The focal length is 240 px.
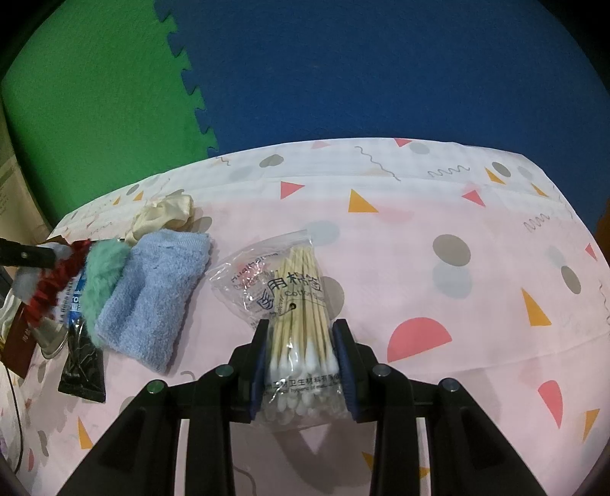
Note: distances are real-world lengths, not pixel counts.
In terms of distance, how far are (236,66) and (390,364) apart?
374 mm

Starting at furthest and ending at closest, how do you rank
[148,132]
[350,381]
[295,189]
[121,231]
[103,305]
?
[148,132] > [121,231] > [295,189] > [103,305] > [350,381]

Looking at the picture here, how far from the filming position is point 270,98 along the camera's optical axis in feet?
0.875

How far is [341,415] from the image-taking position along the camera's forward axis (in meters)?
0.096

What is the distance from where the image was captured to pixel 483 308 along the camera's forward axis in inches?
4.45

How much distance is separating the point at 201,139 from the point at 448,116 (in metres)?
0.389

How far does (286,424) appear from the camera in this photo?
9.6 cm

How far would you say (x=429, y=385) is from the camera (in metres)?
0.067

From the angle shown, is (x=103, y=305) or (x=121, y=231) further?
(x=121, y=231)

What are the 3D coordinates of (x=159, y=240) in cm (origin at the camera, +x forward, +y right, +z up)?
(16.2, -11.4, 1.8)

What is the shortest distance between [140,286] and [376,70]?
0.348 metres

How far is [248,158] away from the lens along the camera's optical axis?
29.6cm

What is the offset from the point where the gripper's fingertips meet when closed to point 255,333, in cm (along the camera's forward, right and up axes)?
(-3.1, -2.1, 0.5)

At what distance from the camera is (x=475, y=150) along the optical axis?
0.242 m

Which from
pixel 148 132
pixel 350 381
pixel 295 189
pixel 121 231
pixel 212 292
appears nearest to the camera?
pixel 350 381

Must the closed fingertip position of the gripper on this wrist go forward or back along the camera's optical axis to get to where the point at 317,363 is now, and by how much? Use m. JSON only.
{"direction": "back", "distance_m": 0.039}

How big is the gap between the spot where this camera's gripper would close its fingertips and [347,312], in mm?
27

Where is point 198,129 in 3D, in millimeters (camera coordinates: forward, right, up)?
(312, -169, 218)

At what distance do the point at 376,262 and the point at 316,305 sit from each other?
61mm

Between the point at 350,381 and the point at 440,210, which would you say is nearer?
the point at 350,381

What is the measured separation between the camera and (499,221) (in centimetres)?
15.6

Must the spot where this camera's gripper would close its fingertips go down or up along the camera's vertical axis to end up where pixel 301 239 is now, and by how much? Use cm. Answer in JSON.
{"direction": "up", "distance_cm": 5.4}

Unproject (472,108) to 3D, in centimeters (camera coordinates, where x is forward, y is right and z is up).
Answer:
(21.4, 24.8, 22.3)

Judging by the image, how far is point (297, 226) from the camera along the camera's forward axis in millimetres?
189

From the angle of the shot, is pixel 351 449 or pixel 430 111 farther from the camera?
pixel 430 111

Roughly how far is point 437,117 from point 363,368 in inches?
13.42

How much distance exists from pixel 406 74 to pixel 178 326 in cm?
37.0
